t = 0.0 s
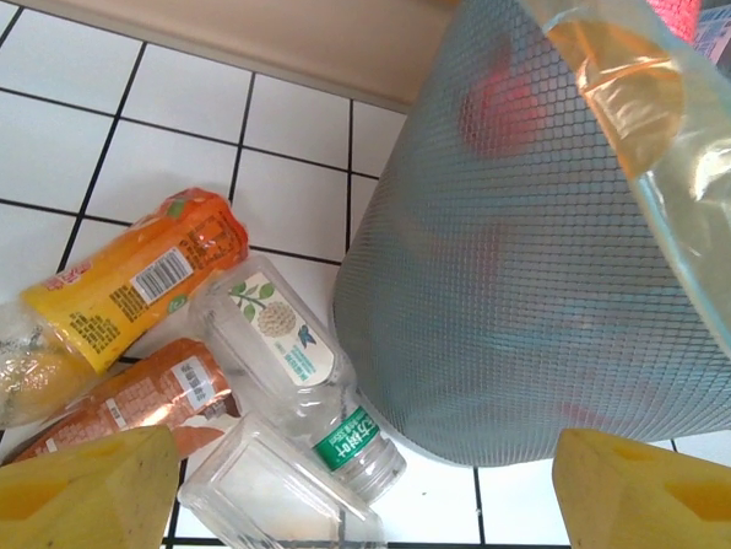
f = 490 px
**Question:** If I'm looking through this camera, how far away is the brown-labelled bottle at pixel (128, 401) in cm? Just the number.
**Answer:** 23.8

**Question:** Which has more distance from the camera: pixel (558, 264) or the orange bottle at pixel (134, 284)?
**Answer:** orange bottle at pixel (134, 284)

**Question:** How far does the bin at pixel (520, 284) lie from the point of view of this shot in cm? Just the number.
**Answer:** 17.2

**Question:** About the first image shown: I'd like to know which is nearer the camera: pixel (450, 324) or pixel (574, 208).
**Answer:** pixel (574, 208)

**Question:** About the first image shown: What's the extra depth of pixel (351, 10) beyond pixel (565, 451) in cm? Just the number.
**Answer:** 37.0

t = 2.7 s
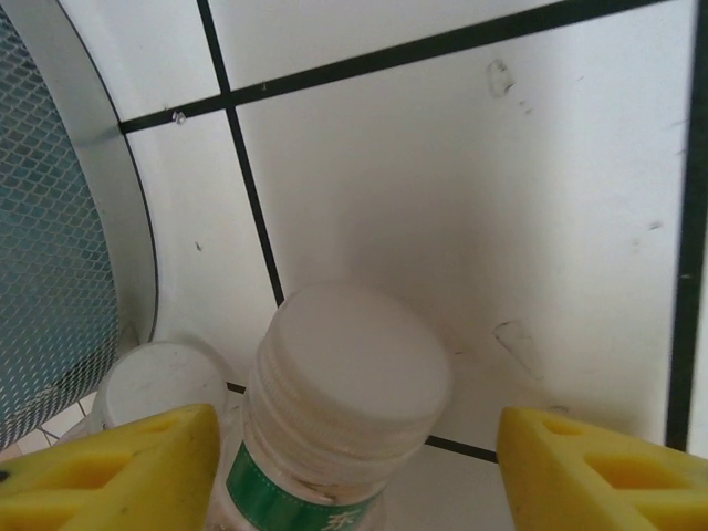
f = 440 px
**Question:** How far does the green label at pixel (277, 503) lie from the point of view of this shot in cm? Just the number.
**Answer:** 9.0

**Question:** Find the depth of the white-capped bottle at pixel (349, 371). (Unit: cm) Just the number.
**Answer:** 8.0

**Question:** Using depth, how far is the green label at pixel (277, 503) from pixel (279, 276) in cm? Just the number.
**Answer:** 6.2

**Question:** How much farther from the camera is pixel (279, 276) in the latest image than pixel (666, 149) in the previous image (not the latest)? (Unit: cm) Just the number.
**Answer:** 3.5

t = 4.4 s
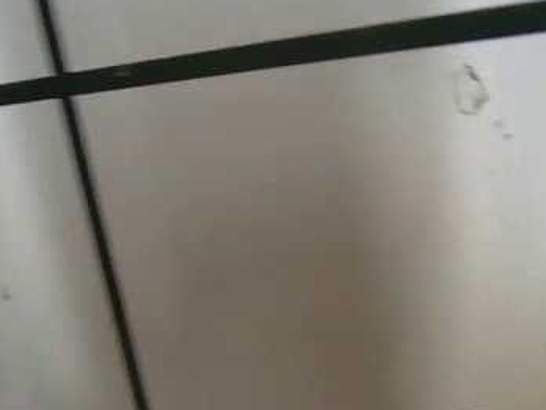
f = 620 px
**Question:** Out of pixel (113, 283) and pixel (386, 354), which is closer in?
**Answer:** pixel (386, 354)

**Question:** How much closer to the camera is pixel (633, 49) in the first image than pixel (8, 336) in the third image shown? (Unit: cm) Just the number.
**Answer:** 4.2

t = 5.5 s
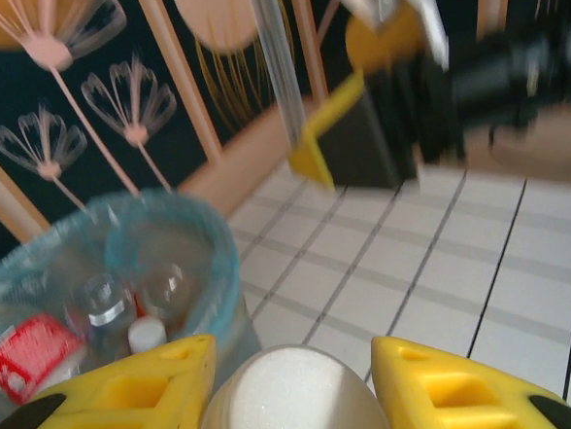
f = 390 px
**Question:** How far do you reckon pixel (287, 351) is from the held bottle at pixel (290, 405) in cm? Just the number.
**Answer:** 1.2

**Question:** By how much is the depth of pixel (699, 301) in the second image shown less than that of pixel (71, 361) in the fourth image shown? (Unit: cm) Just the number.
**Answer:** 23.6

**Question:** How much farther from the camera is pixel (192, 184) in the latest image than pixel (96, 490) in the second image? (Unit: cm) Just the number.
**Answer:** 70.7

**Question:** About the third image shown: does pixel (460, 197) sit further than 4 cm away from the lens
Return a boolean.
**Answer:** True

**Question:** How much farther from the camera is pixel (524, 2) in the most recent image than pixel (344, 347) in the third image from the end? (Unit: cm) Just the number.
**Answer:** 49.4

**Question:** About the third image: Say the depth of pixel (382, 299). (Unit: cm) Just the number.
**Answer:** 9.8

